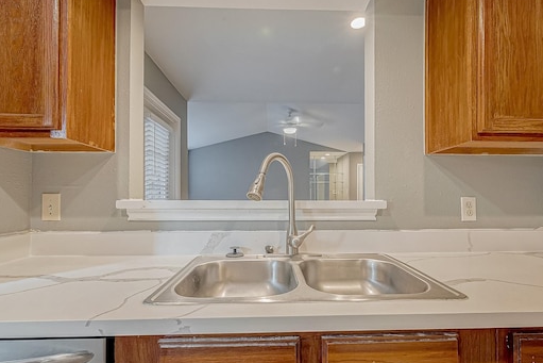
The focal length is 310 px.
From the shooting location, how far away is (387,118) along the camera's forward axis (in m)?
1.36

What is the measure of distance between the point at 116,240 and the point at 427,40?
1.56 metres

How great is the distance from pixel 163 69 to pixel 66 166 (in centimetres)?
125

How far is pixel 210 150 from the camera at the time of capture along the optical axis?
4595 millimetres

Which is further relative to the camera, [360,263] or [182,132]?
[182,132]

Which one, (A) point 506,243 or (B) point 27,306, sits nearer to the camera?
(B) point 27,306

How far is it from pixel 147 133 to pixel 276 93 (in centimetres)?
112

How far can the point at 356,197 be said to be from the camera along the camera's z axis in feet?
10.5

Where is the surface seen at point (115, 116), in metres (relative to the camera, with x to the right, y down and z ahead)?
(-0.65, -0.27, 1.34)

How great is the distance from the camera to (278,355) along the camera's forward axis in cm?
67

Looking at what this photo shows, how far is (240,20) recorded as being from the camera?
1.78 meters

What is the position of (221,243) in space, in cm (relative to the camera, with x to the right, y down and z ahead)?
(-21, 26, 130)

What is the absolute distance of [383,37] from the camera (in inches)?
54.0

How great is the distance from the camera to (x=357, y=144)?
3192mm

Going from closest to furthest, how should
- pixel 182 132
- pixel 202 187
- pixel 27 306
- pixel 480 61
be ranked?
pixel 27 306 < pixel 480 61 < pixel 182 132 < pixel 202 187

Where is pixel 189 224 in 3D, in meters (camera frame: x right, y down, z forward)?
(-0.34, 0.18, 1.32)

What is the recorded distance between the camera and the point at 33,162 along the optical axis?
1322mm

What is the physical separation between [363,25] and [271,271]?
1414 mm

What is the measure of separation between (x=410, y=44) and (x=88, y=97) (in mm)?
1308

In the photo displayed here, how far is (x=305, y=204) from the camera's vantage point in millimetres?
1319

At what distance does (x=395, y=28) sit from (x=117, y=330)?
1.48 meters

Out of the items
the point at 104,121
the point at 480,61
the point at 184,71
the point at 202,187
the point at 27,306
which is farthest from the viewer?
the point at 202,187

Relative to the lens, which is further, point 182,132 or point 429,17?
point 182,132
